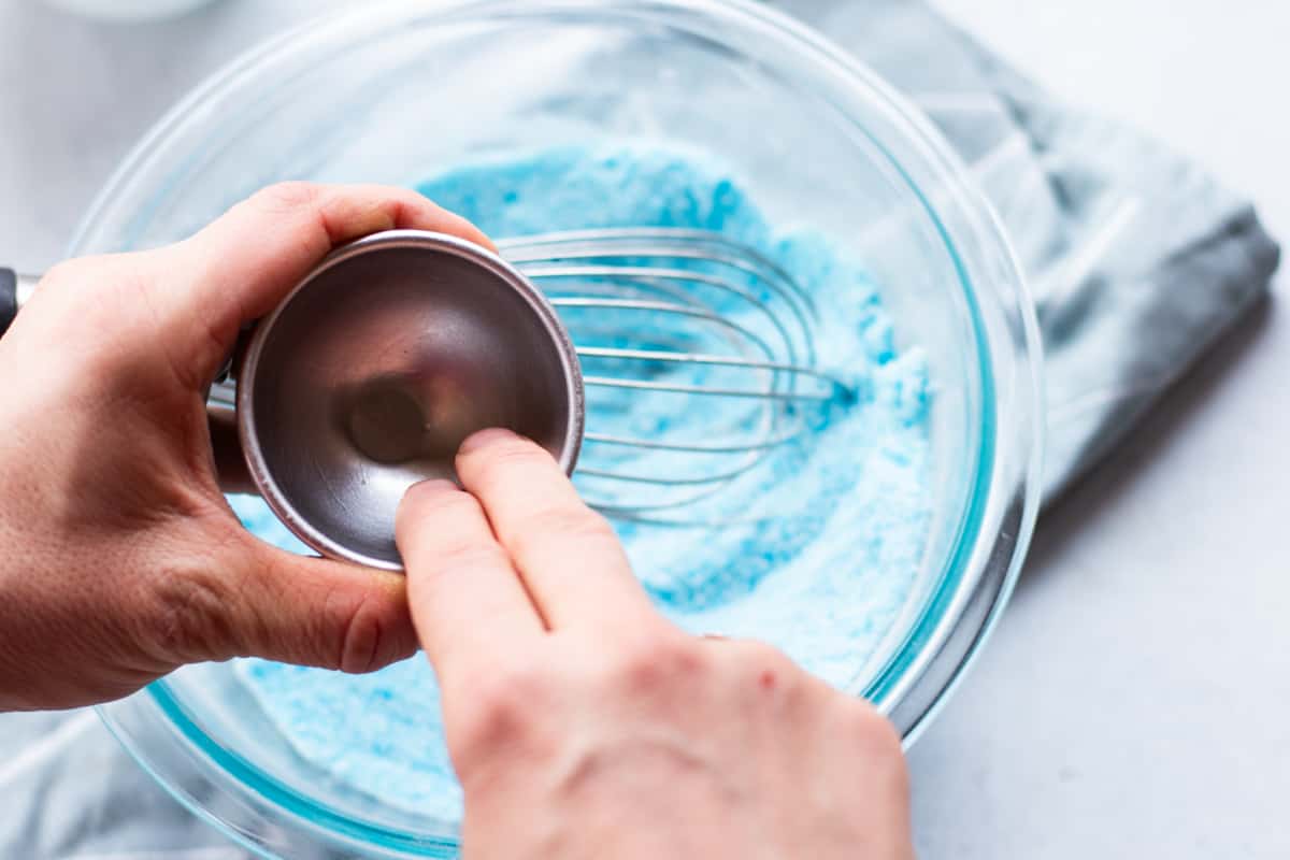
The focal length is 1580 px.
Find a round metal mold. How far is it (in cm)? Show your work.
Location: (398, 385)
Opposite edges: (253, 474), (540, 295)
Apparent size = sqrt((540 - 253)^2 + (474 - 295)^2) = 338 px
Physical size: about 6.3 cm
Depth = focal length * physical size / apparent size = 1580 * 6.3 / 338 = 29.4 cm
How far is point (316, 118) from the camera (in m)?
0.400
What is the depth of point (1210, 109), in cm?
41.8
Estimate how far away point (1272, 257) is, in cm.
39.7
